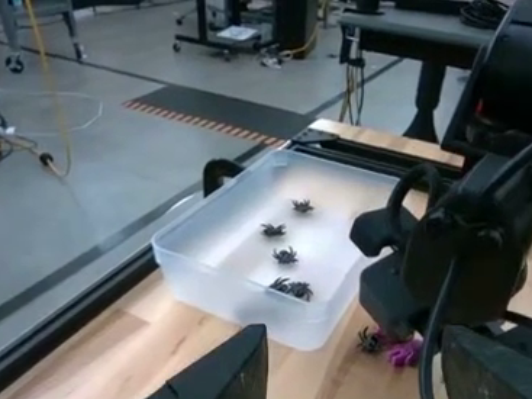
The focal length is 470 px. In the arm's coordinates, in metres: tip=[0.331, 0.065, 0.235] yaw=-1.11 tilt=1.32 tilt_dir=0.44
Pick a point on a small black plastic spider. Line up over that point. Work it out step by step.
Small black plastic spider: pixel (286, 257)
Spot straight below the gripper: below the picture
Error right in the picture ≈ -0.026 m
Error up in the picture ≈ 0.355 m
Picture right, in the arm's axes = (cos(yaw), sin(yaw)) = (cos(-1.11), sin(-1.11)) = (0.445, -0.896)
Picture up, in the arm's axes = (-sin(yaw), cos(yaw)) = (0.896, 0.445)
Move = error right × picture right + error up × picture up = -0.026 × (0.445, -0.896) + 0.355 × (0.896, 0.445) = (0.307, 0.181) m
Goal = tip + move = (0.331, 0.065) + (0.307, 0.181) = (0.638, 0.246) m
Length of the move = √(0.307² + 0.181²) = 0.356 m
Already lined up (within 0.02 m)? 0.356 ≥ 0.02, so no
